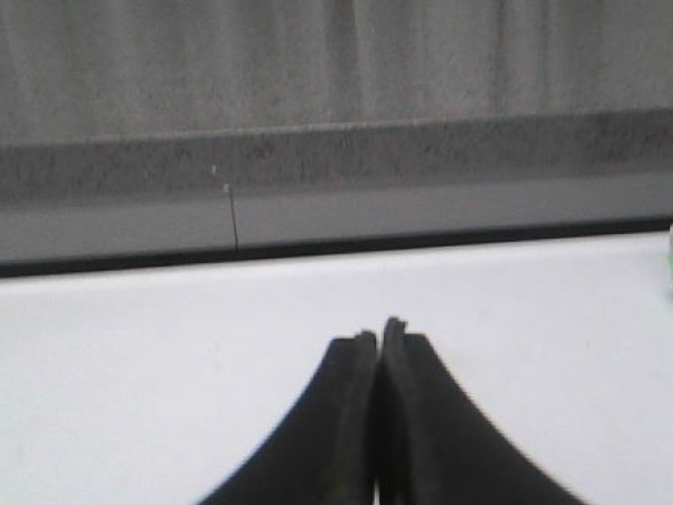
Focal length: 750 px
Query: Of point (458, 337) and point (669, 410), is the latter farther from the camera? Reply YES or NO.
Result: NO
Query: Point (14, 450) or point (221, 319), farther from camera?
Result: point (221, 319)
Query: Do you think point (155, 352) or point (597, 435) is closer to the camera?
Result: point (597, 435)
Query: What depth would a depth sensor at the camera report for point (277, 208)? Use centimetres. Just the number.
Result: 52.7
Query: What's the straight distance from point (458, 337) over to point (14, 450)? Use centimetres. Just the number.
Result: 24.1
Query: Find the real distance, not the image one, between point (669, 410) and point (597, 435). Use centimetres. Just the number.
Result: 4.3
